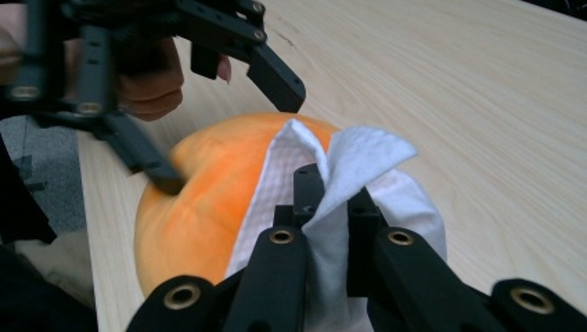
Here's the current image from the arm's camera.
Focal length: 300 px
Distance from the white wipe at pixel (360,172) to the spot at (227,209) in cm?

4.4 centimetres

Can you measure the spot at (184,237) to the spot at (56,180) in cm?

138.5 centimetres

Tell me how far it is between the spot at (561,119) and the spot at (126,58). Answer in cm.

35.0 centimetres

I need to know which of the white wipe at pixel (360,172) and the spot at (378,109) is farther from the camera.

the spot at (378,109)

Camera-to-spot at (184,237) range in cm?

9.6 centimetres

Nearer to camera: the spot at (126,58), or the spot at (227,209)?

the spot at (227,209)

What's the 3D distance the spot at (378,109) to the spot at (488,79) in cm?

13.0 centimetres

Tell me how far into the scene the spot at (561,119) sits, measured from the camera. Answer in cm.

27.0 centimetres

